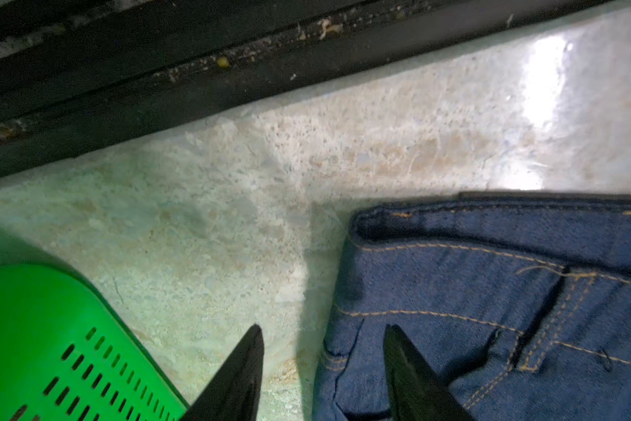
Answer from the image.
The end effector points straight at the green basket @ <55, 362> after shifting 119 millimeters to the left and 24 millimeters down.
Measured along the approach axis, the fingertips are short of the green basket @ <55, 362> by 8 millimeters.
